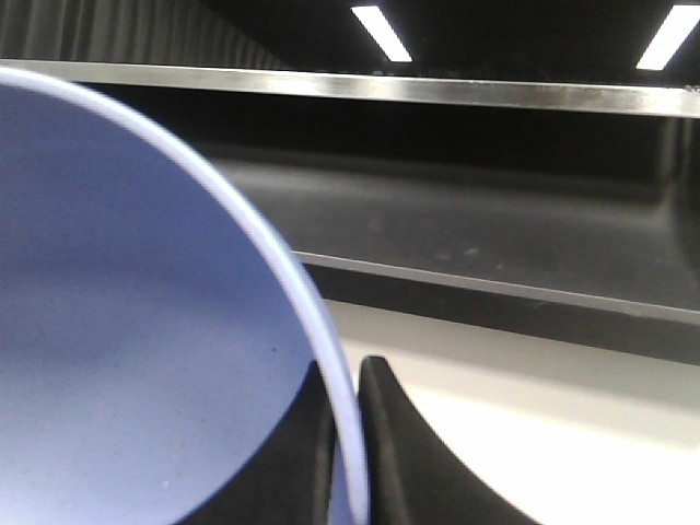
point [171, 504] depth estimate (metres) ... 0.146
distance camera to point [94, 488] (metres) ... 0.148
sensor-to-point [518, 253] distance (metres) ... 0.338
